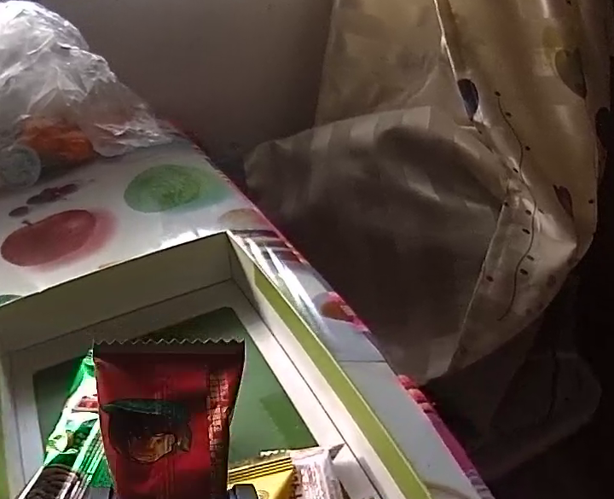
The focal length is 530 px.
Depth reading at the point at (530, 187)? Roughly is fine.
approx. 52 centimetres
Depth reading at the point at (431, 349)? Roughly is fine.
approx. 56 centimetres
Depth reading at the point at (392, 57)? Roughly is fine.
approx. 66 centimetres
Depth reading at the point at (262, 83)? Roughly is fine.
approx. 69 centimetres
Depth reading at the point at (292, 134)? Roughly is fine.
approx. 74 centimetres
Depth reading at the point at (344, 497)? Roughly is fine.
approx. 20 centimetres
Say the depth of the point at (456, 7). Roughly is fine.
approx. 50 centimetres
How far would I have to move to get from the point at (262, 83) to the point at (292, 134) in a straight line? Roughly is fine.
approx. 9 centimetres
